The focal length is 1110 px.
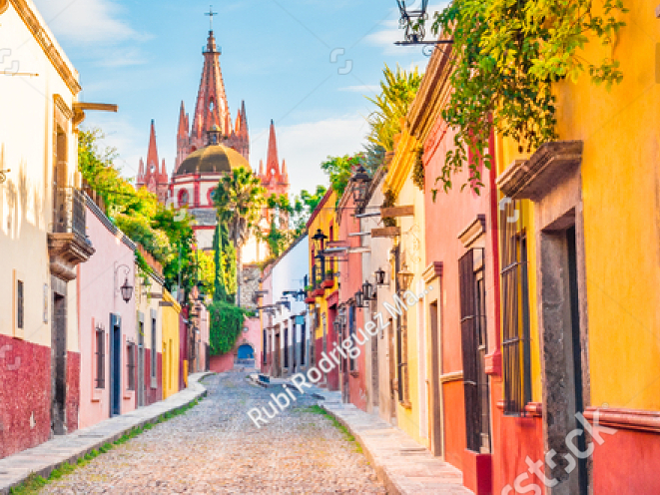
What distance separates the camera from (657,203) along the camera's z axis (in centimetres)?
566

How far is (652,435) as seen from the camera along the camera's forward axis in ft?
19.1

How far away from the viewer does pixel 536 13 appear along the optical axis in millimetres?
6221

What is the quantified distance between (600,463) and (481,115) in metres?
2.52

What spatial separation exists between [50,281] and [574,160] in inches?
513

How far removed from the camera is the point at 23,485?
38.9 feet

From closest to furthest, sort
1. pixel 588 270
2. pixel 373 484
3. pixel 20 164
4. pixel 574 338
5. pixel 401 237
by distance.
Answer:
pixel 588 270, pixel 574 338, pixel 373 484, pixel 20 164, pixel 401 237

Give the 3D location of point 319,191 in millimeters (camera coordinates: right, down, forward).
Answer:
(-462, -2126, 42229)

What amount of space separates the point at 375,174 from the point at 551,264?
15.2 meters

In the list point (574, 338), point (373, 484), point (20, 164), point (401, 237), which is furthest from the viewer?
point (401, 237)

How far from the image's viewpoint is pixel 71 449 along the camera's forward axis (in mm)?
16075

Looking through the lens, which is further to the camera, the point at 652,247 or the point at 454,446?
the point at 454,446

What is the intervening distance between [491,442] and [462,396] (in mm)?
1742

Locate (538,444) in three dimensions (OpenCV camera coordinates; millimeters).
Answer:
(1527, 1470, 8563)

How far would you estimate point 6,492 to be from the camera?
1112 cm

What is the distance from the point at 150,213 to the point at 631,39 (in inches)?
1476

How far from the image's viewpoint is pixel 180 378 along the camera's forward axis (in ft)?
150

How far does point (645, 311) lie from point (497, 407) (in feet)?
14.8

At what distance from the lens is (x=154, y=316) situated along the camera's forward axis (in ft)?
117

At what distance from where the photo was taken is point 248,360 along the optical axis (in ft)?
260

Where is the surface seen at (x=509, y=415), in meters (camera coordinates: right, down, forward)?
(1.47, 1.40, 9.54)

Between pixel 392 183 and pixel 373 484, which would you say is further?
pixel 392 183

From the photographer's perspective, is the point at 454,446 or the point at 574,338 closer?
the point at 574,338
